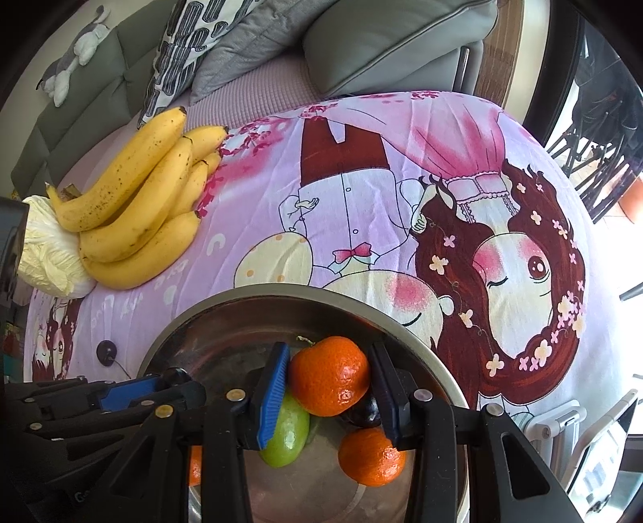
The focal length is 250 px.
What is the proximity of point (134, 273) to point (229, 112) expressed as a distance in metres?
0.281

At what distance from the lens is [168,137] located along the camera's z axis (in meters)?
0.144

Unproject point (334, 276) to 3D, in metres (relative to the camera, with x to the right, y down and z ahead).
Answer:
(0.005, -0.004, 0.162)

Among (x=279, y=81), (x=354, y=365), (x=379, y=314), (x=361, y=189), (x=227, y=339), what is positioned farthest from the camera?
(x=279, y=81)

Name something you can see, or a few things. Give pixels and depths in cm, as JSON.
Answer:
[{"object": "oval green fruit", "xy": [288, 435], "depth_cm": 11.2}]

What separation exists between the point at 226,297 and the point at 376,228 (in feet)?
0.371

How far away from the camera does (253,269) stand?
176mm

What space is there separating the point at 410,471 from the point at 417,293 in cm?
11.6

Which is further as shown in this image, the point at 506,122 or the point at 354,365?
the point at 506,122

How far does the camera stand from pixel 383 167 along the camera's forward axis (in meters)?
0.194

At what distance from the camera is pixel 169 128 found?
0.138 meters

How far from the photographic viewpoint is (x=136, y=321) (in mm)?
188

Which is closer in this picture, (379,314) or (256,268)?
(379,314)

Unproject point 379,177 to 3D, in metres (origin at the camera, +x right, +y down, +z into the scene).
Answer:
(0.045, -0.090, 0.191)

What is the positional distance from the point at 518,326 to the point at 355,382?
120 millimetres

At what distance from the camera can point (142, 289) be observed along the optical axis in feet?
0.663

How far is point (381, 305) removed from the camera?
0.148m

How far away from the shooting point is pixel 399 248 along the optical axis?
0.162 metres
